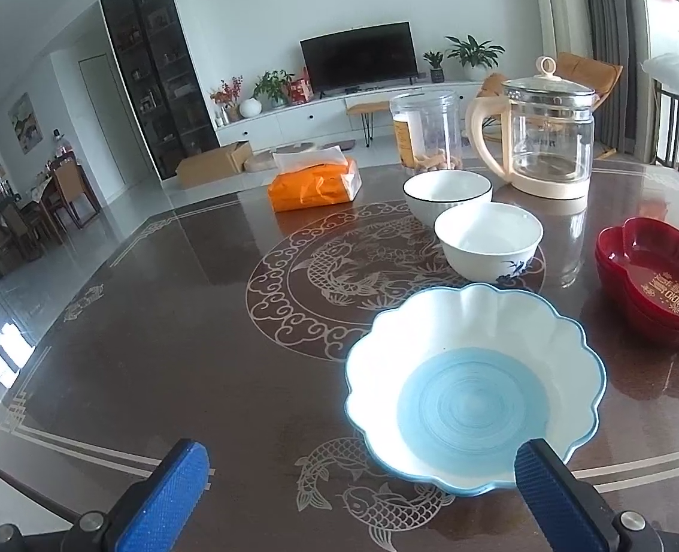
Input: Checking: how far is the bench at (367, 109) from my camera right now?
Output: ~250.9 cm
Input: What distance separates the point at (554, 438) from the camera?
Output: ~19.4 cm
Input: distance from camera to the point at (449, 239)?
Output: ~37.5 cm
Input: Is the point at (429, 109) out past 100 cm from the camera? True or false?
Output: false
